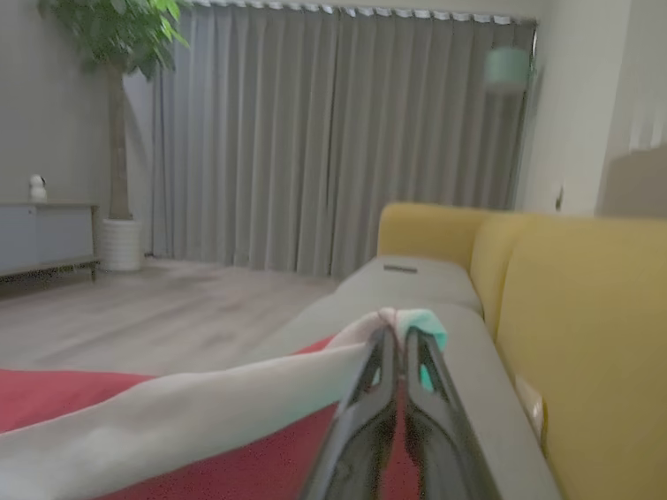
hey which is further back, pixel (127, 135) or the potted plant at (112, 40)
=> pixel (127, 135)
